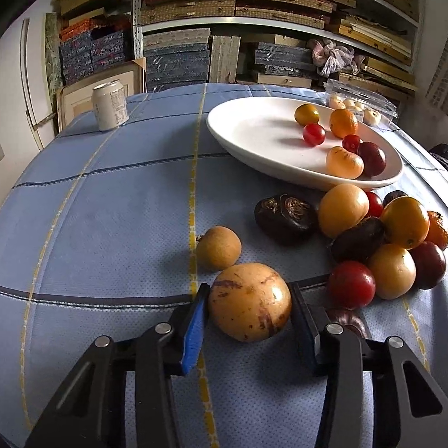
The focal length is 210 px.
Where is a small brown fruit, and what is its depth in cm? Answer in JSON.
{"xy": [219, 247], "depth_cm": 12.6}
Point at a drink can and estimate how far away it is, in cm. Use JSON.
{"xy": [110, 105], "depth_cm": 25.4}
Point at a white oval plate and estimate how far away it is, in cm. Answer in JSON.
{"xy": [248, 128], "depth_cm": 27.0}
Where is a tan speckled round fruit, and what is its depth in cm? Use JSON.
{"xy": [250, 301], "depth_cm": 9.4}
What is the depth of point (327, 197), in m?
0.147
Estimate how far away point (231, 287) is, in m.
0.099
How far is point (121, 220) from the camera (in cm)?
16.2
